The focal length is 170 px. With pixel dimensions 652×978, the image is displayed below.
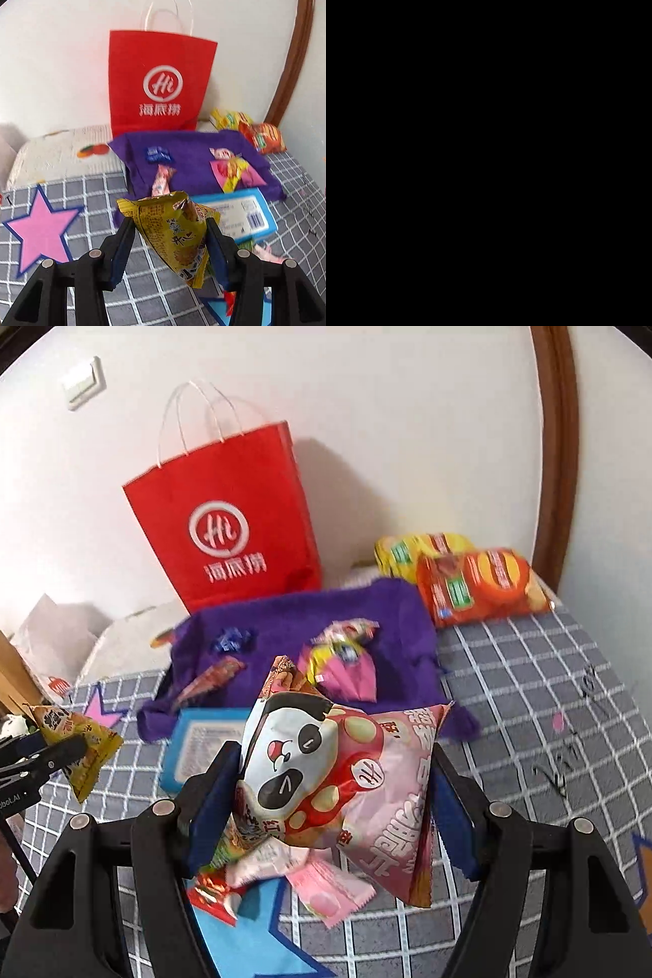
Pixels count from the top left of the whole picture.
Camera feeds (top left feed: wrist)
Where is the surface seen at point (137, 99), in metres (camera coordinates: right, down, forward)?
(-0.055, -0.137, 0.341)

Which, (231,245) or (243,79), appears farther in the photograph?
(243,79)

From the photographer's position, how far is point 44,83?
1.063 feet

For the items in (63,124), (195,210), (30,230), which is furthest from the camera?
(63,124)

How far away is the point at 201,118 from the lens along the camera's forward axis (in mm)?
568

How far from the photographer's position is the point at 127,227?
0.314 feet

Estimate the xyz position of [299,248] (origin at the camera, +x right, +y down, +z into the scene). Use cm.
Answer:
(29.1, 17.3, 23.1)

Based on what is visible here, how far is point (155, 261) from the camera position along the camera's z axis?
21.6 cm

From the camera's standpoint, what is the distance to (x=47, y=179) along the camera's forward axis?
293mm

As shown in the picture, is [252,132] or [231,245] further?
[252,132]

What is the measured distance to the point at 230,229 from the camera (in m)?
0.207

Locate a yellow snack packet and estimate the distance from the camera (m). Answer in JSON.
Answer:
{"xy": [177, 234], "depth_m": 0.096}

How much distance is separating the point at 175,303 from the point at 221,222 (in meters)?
0.134

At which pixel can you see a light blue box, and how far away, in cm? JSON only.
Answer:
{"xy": [242, 212], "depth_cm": 22.8}

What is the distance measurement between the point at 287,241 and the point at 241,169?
188 millimetres

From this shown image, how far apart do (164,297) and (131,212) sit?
0.546 ft

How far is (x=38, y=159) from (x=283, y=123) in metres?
0.933

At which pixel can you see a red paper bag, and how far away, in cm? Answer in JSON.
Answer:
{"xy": [158, 81], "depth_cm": 32.1}

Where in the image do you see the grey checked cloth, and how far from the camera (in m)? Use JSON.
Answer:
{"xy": [95, 191], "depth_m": 0.294}

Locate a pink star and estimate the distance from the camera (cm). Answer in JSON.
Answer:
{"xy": [40, 229], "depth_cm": 21.8}

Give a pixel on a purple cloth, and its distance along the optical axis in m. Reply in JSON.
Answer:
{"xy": [193, 158], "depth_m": 0.391}

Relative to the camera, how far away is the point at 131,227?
0.332 feet

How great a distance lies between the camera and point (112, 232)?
0.241m
